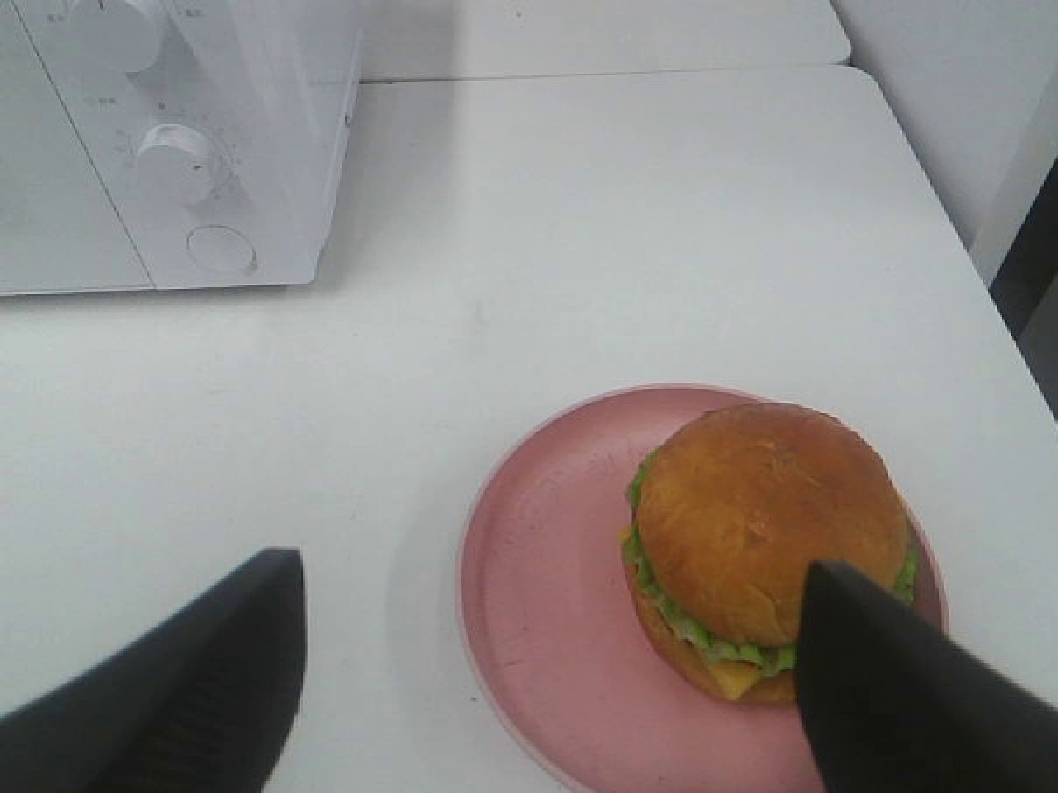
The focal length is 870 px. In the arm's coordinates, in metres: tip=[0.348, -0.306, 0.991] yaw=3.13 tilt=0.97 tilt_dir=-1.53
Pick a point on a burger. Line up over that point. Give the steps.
Burger: pixel (754, 527)
Going straight down, the gripper lands: below the image
Gap right in the image ≈ 0.060 m
Gap up in the image ≈ 0.094 m
Image right, in the arm's axes = (cos(yaw), sin(yaw)) = (cos(3.13), sin(3.13)) = (-1.000, 0.012)
Image up, in the arm's axes = (-sin(yaw), cos(yaw)) = (-0.012, -1.000)
Move = gap right × image right + gap up × image up = 0.060 × (-1.000, 0.012) + 0.094 × (-0.012, -1.000) = (-0.061, -0.093) m
New position = tip + move = (0.348, -0.306) + (-0.061, -0.093) = (0.287, -0.399) m
Distance to move = √((-0.061)² + (-0.093)²) = 0.111 m
Lined up to begin with (within 0.02 m)? 0.111 ≥ 0.02, so no
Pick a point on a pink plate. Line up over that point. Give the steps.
Pink plate: pixel (545, 613)
Going straight down, the gripper lands: below the image
Gap right in the image ≈ -0.020 m
Gap up in the image ≈ 0.098 m
Image right, in the arm's axes = (cos(yaw), sin(yaw)) = (cos(3.13), sin(3.13)) = (-1.000, 0.012)
Image up, in the arm's axes = (-sin(yaw), cos(yaw)) = (-0.012, -1.000)
Move = gap right × image right + gap up × image up = -0.020 × (-1.000, 0.012) + 0.098 × (-0.012, -1.000) = (0.019, -0.098) m
New position = tip + move = (0.348, -0.306) + (0.019, -0.098) = (0.367, -0.404) m
Distance to move = √(0.019² + (-0.098)²) = 0.100 m
Lined up to begin with (within 0.02 m)? 0.100 ≥ 0.02, so no
